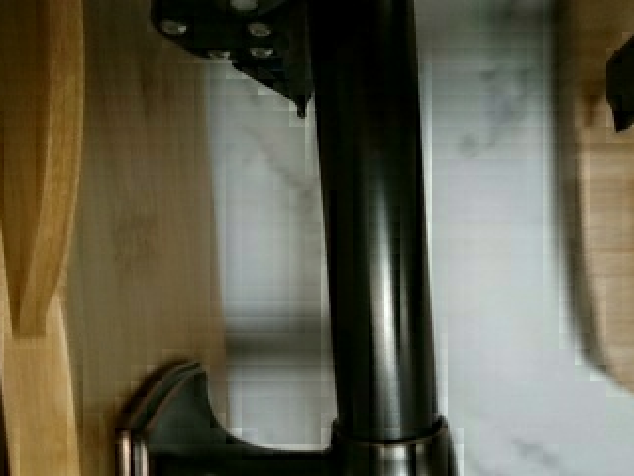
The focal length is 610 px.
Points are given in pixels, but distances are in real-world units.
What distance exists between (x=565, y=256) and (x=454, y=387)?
0.192 feet

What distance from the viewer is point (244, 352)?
0.714 ft

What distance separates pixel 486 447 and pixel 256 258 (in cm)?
10.3

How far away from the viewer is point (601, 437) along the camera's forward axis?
0.21 meters

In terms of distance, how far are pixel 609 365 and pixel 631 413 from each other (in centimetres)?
3.0

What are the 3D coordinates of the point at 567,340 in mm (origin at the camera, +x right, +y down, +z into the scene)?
(85, 35, 206)

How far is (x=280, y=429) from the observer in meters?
0.22

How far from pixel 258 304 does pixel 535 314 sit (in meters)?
0.10

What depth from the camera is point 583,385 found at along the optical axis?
207mm

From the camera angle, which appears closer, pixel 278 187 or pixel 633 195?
pixel 633 195

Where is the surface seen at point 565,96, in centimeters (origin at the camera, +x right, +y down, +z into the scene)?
(7.9, -4.5, 19.1)

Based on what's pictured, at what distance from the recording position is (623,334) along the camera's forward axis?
188mm

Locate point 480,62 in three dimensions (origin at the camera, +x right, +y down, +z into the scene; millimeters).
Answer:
(55, -59, 203)

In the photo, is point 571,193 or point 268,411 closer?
point 571,193

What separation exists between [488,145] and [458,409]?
9.1 centimetres

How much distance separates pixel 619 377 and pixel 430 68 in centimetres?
11.6

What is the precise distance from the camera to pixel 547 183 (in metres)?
0.20

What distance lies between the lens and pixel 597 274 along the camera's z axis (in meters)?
0.19

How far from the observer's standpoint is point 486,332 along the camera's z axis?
209 mm

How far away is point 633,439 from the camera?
0.21 meters

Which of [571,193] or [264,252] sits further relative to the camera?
[264,252]
